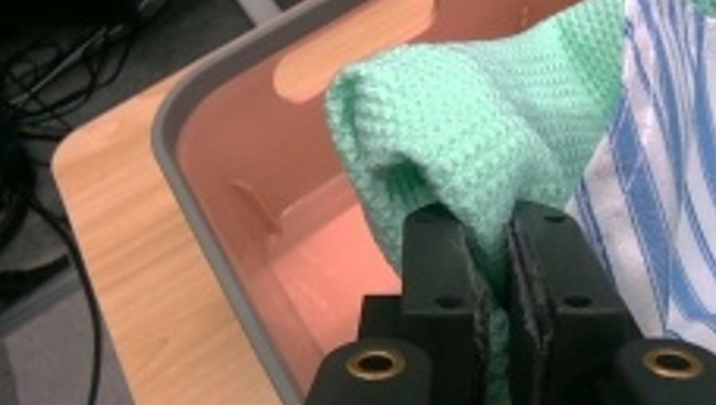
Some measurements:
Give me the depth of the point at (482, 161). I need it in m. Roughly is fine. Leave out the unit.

0.10

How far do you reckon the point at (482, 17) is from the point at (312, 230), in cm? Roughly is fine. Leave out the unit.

13

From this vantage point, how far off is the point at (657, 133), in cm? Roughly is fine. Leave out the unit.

11

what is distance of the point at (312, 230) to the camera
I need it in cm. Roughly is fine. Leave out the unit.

33

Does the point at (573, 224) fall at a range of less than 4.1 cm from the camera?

no

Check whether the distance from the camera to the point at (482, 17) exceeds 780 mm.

no

